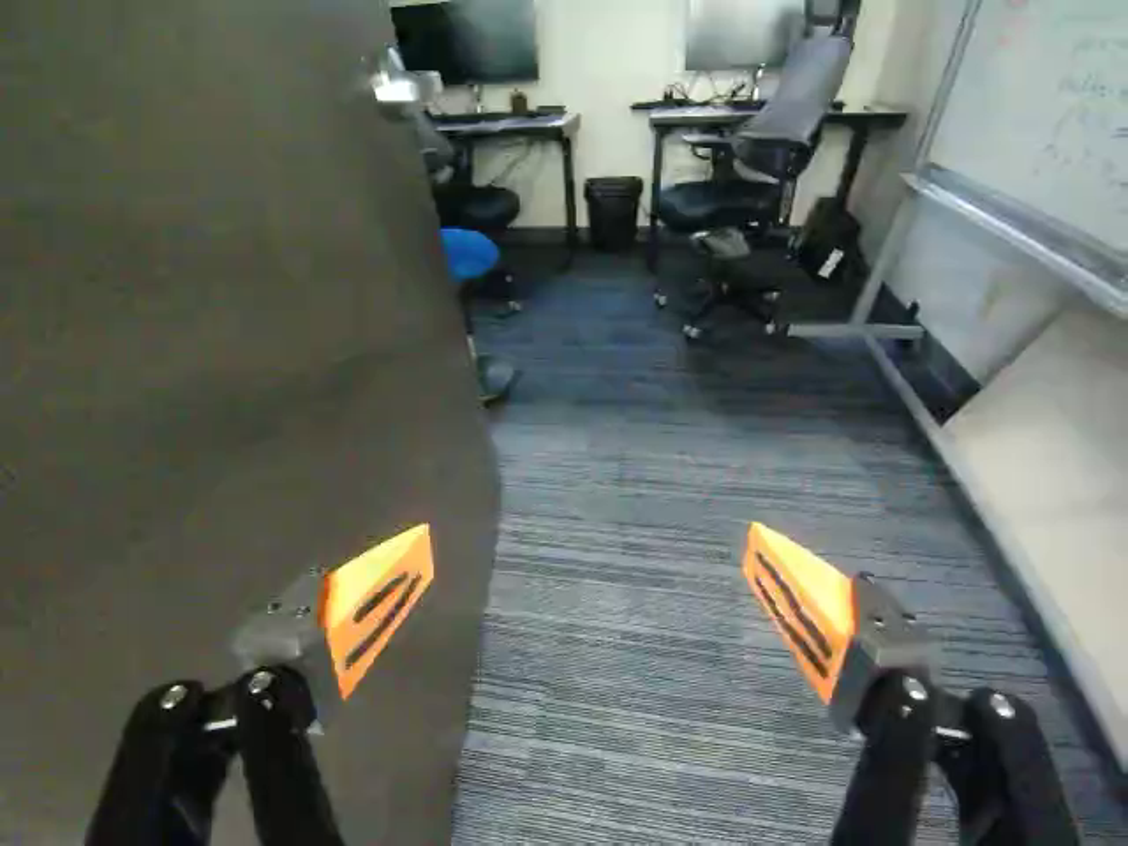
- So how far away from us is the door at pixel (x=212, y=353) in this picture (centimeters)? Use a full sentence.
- Relative to the camera, the door at pixel (x=212, y=353) sits at a depth of 30.9 centimeters.
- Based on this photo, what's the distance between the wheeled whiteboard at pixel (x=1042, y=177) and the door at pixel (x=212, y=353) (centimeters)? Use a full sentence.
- The distance separating the wheeled whiteboard at pixel (x=1042, y=177) and the door at pixel (x=212, y=353) is roughly 157.3 centimeters.
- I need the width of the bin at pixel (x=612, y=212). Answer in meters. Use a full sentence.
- The bin at pixel (x=612, y=212) measures 0.311 meters across.
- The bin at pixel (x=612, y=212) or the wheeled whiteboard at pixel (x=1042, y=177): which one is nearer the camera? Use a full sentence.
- Of the two, the bin at pixel (x=612, y=212) and the wheeled whiteboard at pixel (x=1042, y=177), the one nearest the camera is the wheeled whiteboard.
